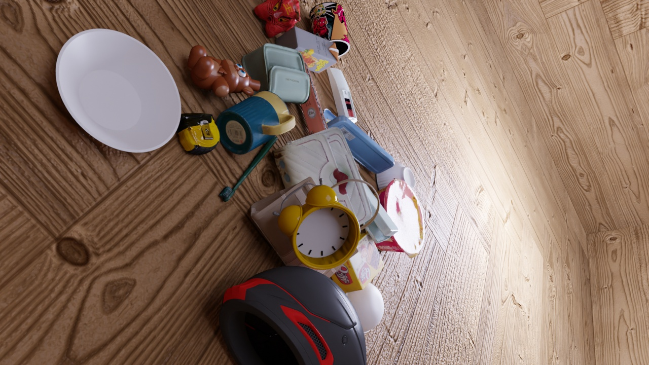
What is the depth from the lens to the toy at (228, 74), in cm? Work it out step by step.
Edges: (188, 56), (258, 90)
Physical span across the line of sight ≈ 13.1 cm
Apparent span = √((258 - 188)² + (90 - 56)²) = 78 px
Focal length ≈ 470 px
Depth = focal length × physical span / apparent span = 470 × 13.1 / 78 = 78.9 cm
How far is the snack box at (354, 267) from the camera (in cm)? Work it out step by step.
Edges: (375, 244), (343, 290)
Physical span across the line of sight ≈ 11.4 cm
Apparent span = √((375 - 343)² + (290 - 244)²) = 56 px
Depth = focal length × physical span / apparent span = 470 × 11.4 / 56 = 95.7 cm
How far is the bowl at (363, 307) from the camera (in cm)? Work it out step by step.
Edges: (354, 291), (372, 329)
Physical span across the line of sight ≈ 8.8 cm
Apparent span = √((372 - 354)² + (329 - 291)²) = 42 px
Depth = focal length × physical span / apparent span = 470 × 8.8 / 42 = 98.5 cm
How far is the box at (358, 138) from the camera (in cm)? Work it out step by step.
Edges: (324, 110), (390, 168)
Physical span across the line of sight ≈ 20.2 cm
Apparent span = √((390 - 324)² + (168 - 110)²) = 88 px
Depth = focal length × physical span / apparent span = 470 × 20.2 / 88 = 107.9 cm
